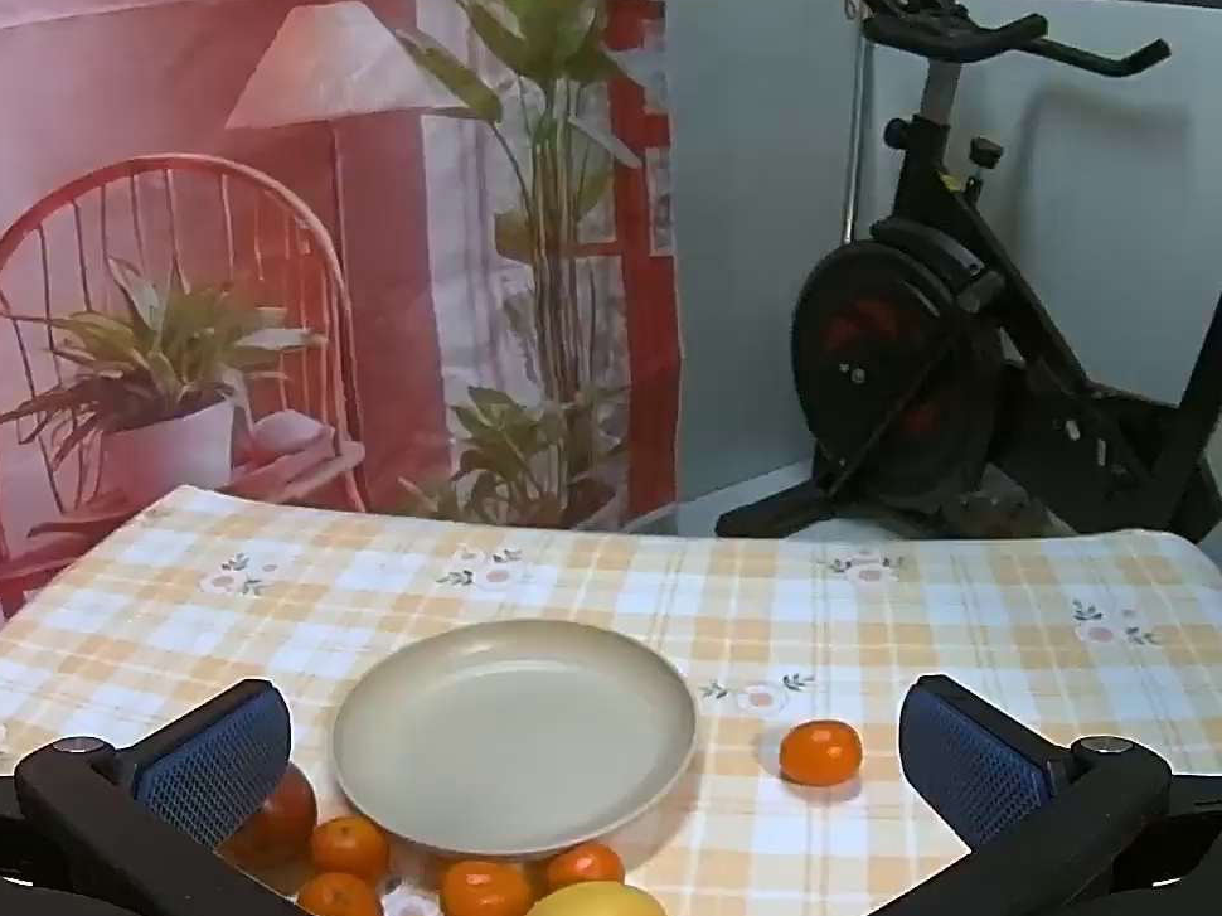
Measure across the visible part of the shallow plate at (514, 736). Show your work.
Physical span ≈ 19.4 cm
Edges: (331, 738), (694, 738)
Span in the image = 694 − 331 = 363 px
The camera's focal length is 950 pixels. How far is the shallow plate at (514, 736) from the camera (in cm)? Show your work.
Depth = focal length × physical span ÷ span in the image = 950 × 19.4 ÷ 363 = 50.8 cm
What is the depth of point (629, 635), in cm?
60.1
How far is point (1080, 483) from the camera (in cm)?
126.2
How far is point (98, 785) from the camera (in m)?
0.08
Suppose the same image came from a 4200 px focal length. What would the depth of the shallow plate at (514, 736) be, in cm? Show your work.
Depth = focal length × physical span ÷ span in the image = 4200 × 19.4 ÷ 363 = 224.5 cm
